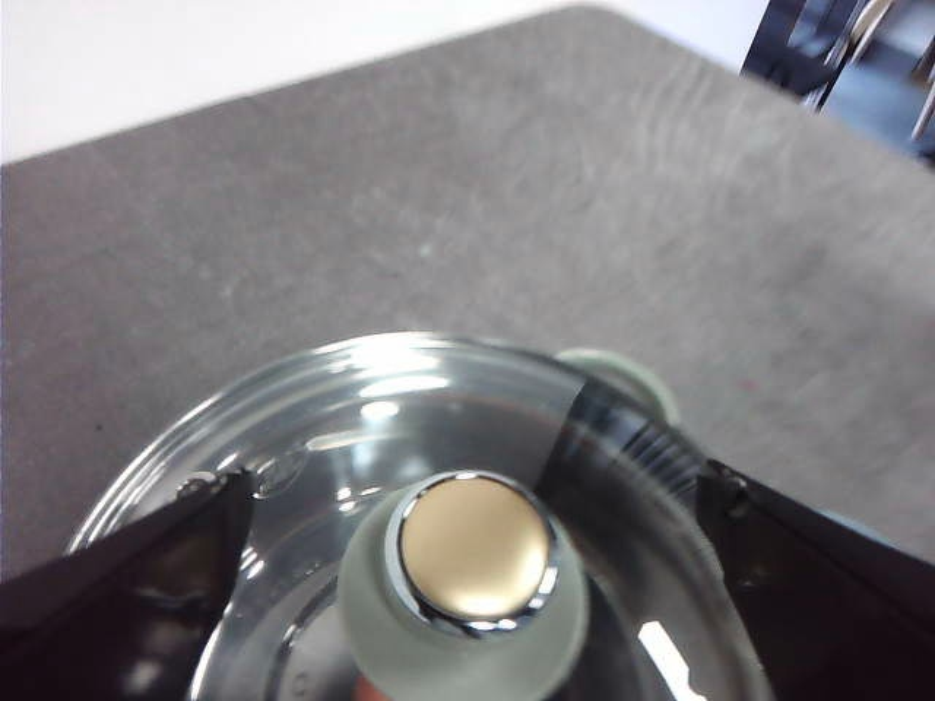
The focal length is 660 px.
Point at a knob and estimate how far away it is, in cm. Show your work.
Position in the image: (471, 548)
Endpoints: (338, 585), (585, 585)
Apparent size = 585 - 338 = 247 px
Physical size: about 7.0 cm
Distance = focal length * physical size / apparent size = 660 * 7.0 / 247 = 18.7 cm
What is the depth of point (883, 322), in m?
0.545
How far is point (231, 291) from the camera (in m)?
0.485
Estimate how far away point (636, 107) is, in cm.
73.2
